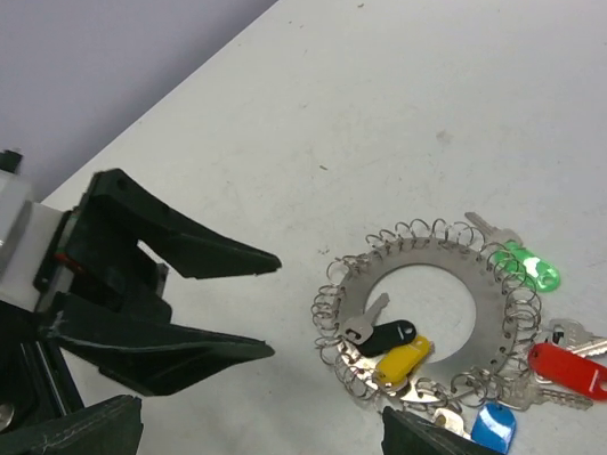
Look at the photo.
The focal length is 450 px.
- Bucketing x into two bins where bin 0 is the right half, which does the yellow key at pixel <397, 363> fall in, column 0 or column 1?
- Column 0
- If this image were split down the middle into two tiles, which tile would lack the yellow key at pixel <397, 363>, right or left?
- Left
